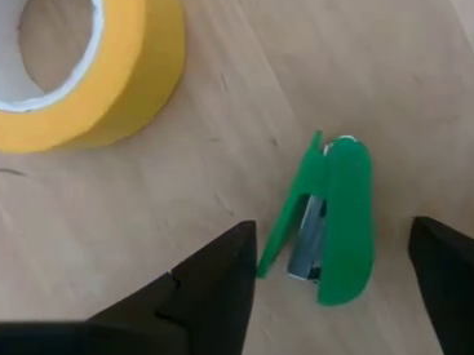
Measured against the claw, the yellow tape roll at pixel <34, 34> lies left.
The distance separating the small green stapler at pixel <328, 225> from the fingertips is 2 cm.
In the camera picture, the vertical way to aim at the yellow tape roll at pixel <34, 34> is up.
